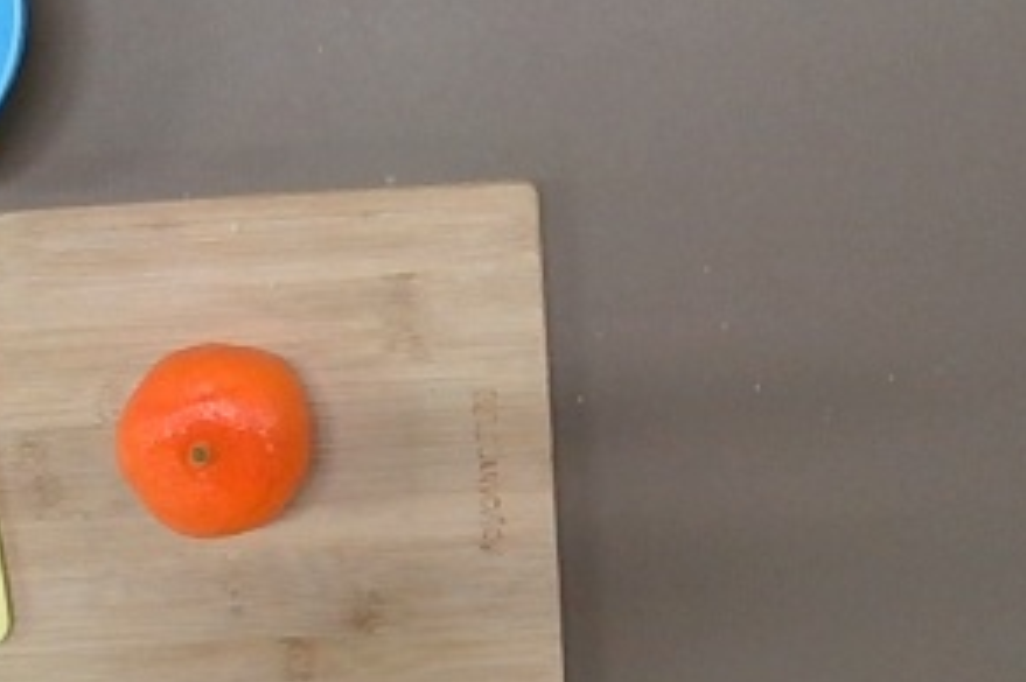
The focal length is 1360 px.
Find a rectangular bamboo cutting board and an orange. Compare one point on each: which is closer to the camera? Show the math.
Rectangular bamboo cutting board: at (376, 624), depth ≈ 56.7 cm
Orange: at (211, 431), depth ≈ 50.1 cm
Depths: 50.1 < 56.7
Closer: orange
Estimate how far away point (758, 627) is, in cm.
57.8
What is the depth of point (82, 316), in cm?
55.7
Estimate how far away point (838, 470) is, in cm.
57.3
